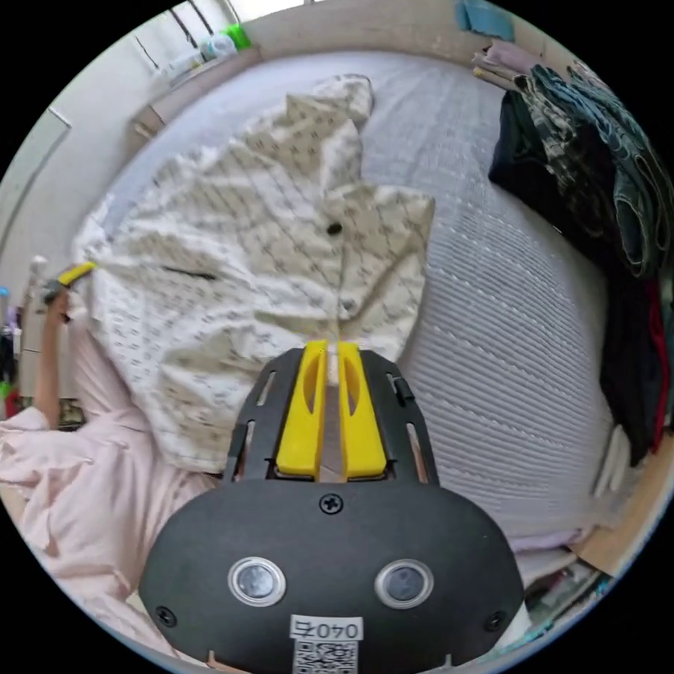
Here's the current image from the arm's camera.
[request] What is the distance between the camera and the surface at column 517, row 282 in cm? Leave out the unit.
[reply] 20.8
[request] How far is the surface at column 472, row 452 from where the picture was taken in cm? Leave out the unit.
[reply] 18.6
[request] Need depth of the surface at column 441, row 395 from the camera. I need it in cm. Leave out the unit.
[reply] 20.2
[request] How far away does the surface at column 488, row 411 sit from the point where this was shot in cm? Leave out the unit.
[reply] 19.1
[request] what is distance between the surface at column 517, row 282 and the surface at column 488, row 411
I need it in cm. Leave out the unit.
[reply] 16.9
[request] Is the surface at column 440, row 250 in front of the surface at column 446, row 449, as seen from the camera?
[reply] no
